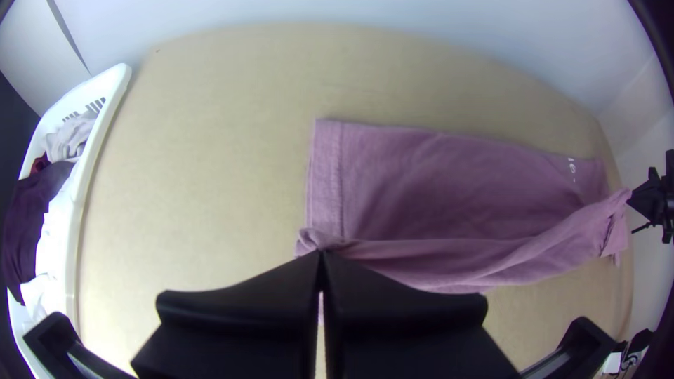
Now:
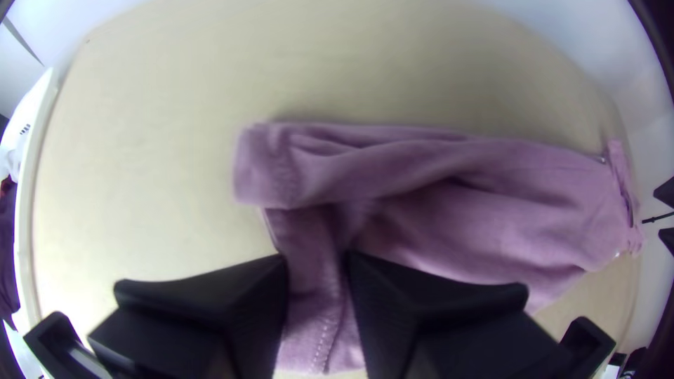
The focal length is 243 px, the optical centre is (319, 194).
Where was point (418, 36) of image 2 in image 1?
[411, 81]
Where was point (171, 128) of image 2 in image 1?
[261, 125]
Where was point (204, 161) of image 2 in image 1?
[286, 144]
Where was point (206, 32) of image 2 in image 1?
[278, 70]
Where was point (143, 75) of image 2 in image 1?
[233, 90]
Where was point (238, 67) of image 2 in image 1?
[303, 95]
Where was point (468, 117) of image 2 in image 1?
[441, 130]
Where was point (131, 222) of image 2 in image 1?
[228, 177]
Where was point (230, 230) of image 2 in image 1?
[303, 182]
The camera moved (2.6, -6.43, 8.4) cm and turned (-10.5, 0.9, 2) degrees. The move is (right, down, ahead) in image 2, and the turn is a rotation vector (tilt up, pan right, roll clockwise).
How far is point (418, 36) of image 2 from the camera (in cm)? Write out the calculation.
Same point in image 1: (411, 81)
Lens distortion: too large to triangulate
Depth: about 14.5 cm
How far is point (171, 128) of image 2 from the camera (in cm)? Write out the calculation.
Same point in image 1: (261, 125)
Lens distortion: too large to triangulate
Depth: about 12.1 cm
